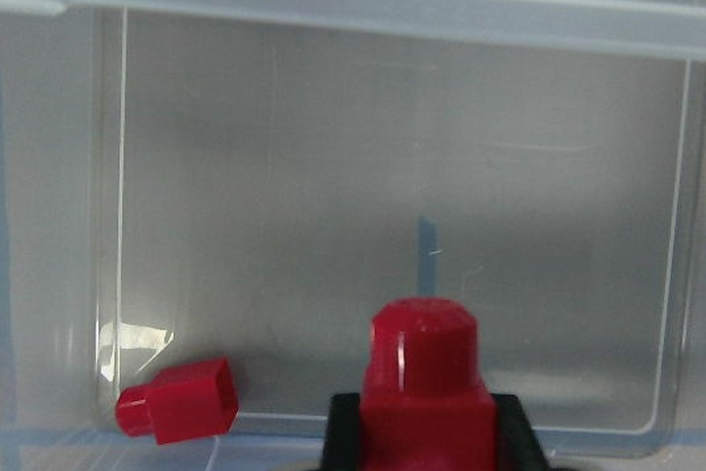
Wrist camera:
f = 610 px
From the viewpoint of this photo, the spare block seen at 176,401 is 0.305 metres away.
The breadth of the spare block seen at 176,401 is about 0.039 metres.
